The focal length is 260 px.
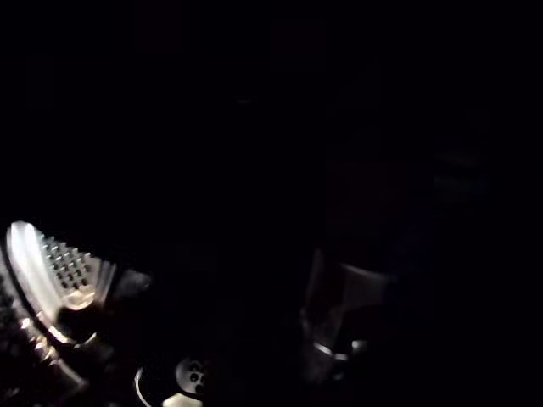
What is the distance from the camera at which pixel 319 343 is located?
14.6cm

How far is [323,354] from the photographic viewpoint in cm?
14.4

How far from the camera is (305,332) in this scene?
0.151 metres

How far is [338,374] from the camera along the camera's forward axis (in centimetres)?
13.6

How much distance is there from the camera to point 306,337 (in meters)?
0.150

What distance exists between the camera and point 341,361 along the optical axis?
0.138m

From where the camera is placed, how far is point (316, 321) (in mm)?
151

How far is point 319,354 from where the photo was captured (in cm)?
14.5

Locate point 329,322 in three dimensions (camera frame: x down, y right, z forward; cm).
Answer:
(6.4, 3.0, 14.7)

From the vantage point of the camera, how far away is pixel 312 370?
143 mm
